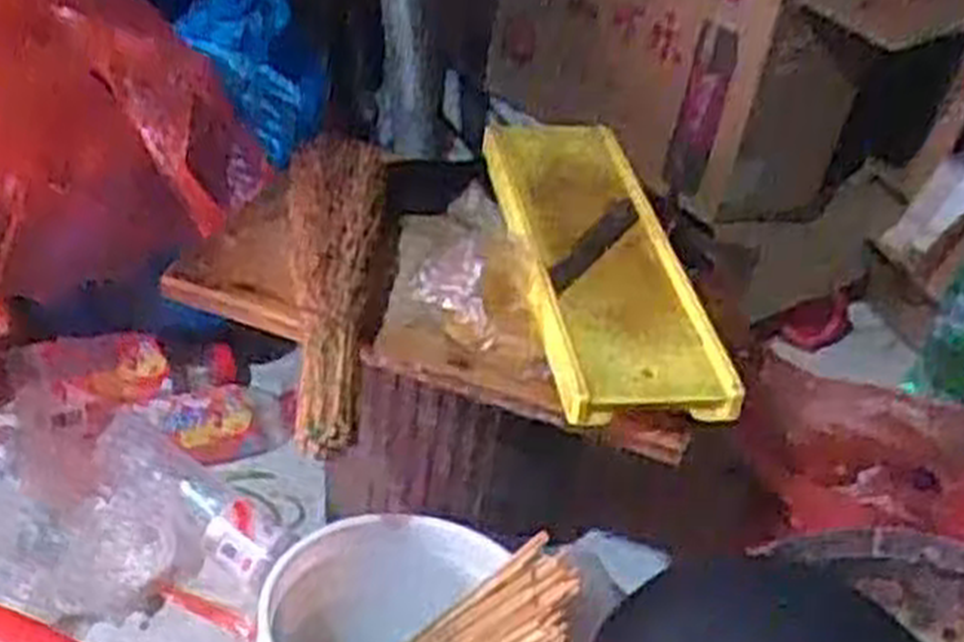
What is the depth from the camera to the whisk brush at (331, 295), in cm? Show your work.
Opposite edges: (338, 135), (338, 452)
True size parallel to the image plane ~ 21.0 cm
Size in the image = 452 - 135 = 317 px
Focal length ~ 1130 px
Distance = focal length * true size / size in the image = 1130 * 21.0 / 317 = 74.9 cm
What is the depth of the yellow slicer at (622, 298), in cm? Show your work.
Opposite edges: (488, 127), (734, 419)
True size parallel to the image plane ~ 25.6 cm
Size in the image = sqrt((734 - 488)**2 + (419 - 127)**2) = 382 px
Distance = focal length * true size / size in the image = 1130 * 25.6 / 382 = 75.7 cm
